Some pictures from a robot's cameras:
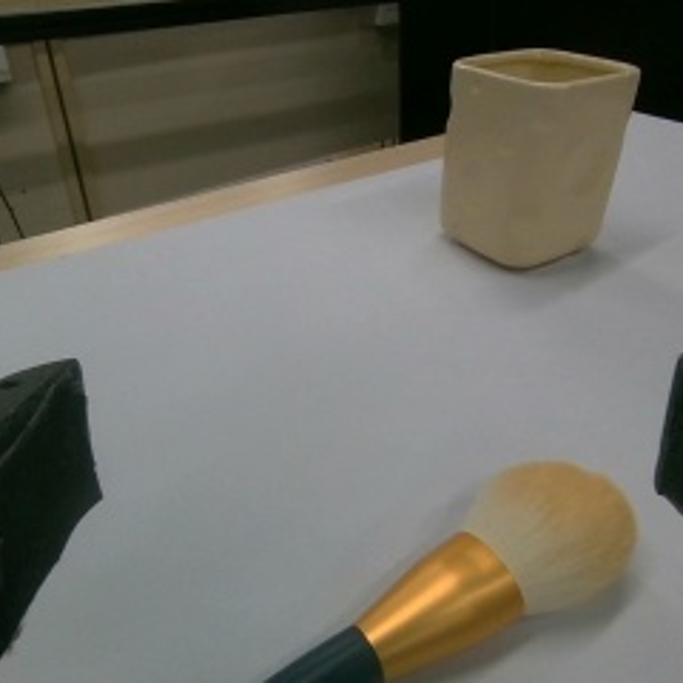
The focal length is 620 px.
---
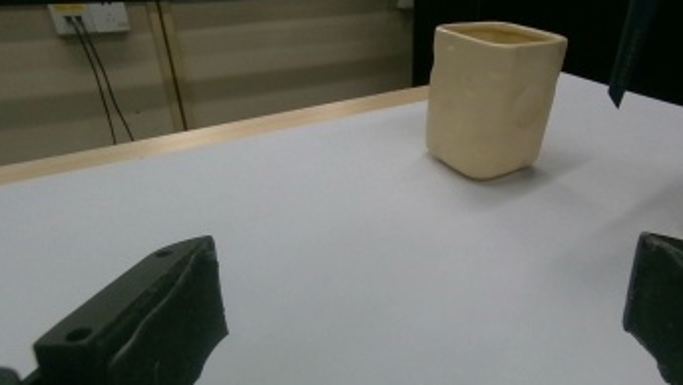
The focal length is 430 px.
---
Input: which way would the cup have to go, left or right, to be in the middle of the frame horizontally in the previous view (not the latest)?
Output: left
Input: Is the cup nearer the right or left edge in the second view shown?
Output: right
